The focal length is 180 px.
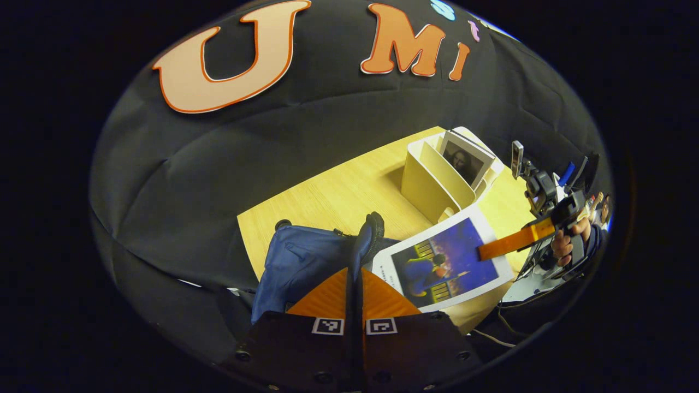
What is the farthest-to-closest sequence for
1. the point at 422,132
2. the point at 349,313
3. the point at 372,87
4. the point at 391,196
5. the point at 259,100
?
the point at 422,132
the point at 391,196
the point at 372,87
the point at 259,100
the point at 349,313

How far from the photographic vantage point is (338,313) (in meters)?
0.077

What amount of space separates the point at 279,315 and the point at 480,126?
1.410 metres

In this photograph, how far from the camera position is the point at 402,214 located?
1.835 feet

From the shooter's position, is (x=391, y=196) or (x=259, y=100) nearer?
(x=259, y=100)

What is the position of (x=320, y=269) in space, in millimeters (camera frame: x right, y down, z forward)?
(-61, 180, 359)

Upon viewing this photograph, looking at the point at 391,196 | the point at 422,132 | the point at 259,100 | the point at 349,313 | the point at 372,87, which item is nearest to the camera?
the point at 349,313

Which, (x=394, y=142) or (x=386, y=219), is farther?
(x=394, y=142)

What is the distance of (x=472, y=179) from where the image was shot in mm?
457

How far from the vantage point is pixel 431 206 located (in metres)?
0.492

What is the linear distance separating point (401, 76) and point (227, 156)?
2.004 ft

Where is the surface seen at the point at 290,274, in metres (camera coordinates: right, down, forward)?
(-0.129, 0.193, 0.345)

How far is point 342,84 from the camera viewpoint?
1.250 ft

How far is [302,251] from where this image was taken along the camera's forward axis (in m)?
0.377

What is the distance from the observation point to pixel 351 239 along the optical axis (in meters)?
0.416

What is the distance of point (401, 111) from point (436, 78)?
0.270m

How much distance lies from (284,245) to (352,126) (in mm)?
475

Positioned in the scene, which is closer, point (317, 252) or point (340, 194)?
point (317, 252)

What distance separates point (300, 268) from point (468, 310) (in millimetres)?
507

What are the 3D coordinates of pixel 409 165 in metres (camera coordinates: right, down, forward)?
(0.184, -0.114, 0.491)

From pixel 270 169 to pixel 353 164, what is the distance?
34.5 cm

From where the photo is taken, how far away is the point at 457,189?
473 mm

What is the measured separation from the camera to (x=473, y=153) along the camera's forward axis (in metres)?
0.411
